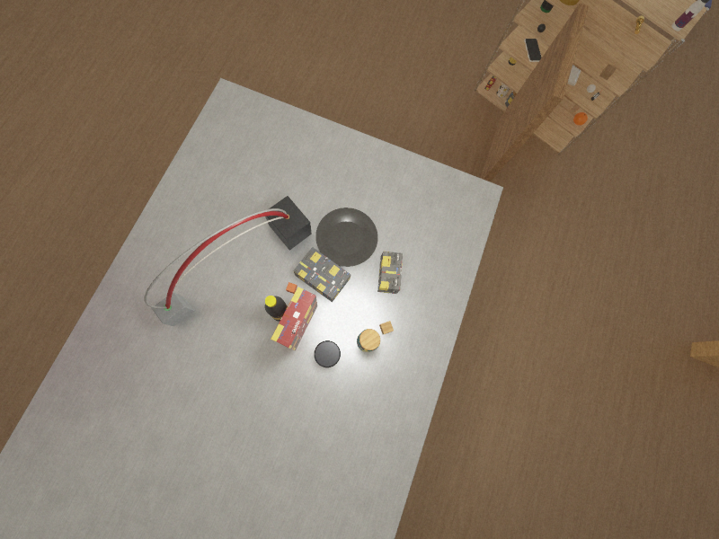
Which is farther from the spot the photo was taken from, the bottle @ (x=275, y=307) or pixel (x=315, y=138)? pixel (x=315, y=138)
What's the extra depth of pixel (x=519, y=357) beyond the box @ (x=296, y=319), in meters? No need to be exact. 1.1
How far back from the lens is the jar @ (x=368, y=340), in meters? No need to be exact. 1.2
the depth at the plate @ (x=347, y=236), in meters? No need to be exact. 1.4
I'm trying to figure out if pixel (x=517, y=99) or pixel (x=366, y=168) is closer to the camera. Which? pixel (x=366, y=168)
